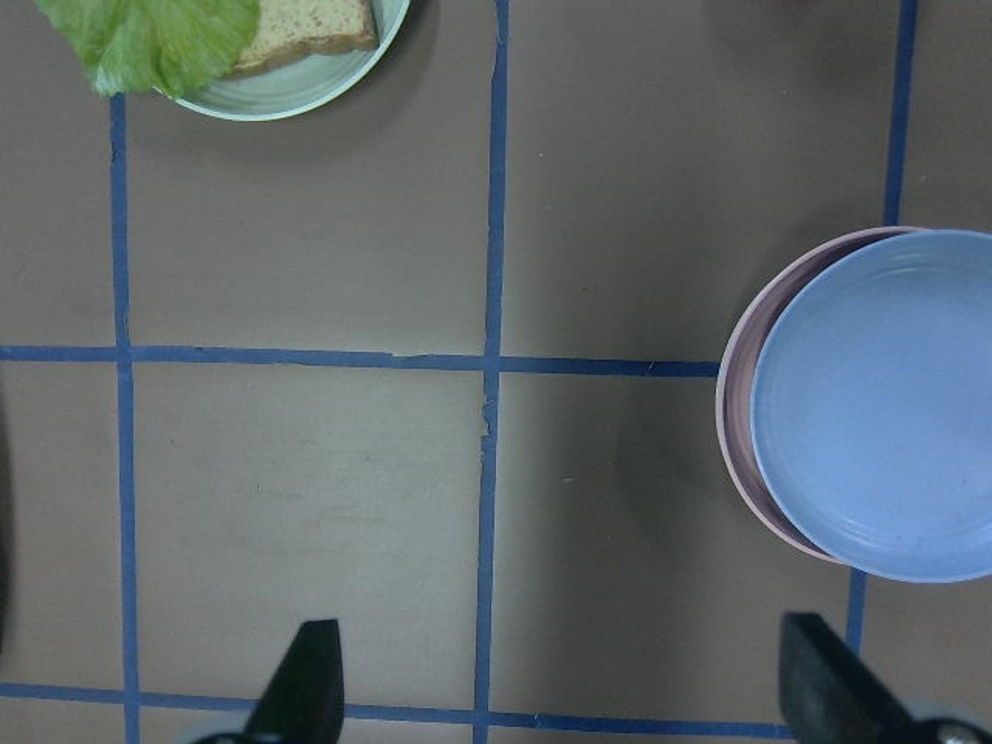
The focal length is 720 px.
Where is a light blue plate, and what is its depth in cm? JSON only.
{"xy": [873, 388], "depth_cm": 44.1}
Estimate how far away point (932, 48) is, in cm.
43.1
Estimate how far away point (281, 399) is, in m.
0.47
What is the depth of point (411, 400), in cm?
46.5
